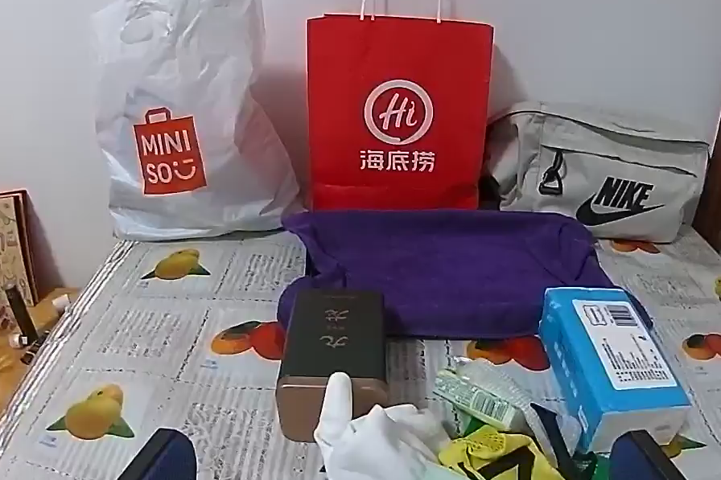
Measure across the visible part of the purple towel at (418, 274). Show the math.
True span ≈ 34.3 cm
Edges: (306, 274), (605, 274)
Span in pixels = 605 - 306 = 299 px
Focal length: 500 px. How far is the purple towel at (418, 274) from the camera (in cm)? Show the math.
Distance = focal length · true span / span in pixels = 500 · 34.3 / 299 = 57.4 cm
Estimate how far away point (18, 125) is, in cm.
63.0
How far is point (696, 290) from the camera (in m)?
0.60
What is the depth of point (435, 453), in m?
0.32
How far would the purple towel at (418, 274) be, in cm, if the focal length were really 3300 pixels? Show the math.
Distance = focal length · true span / span in pixels = 3300 · 34.3 / 299 = 378.6 cm
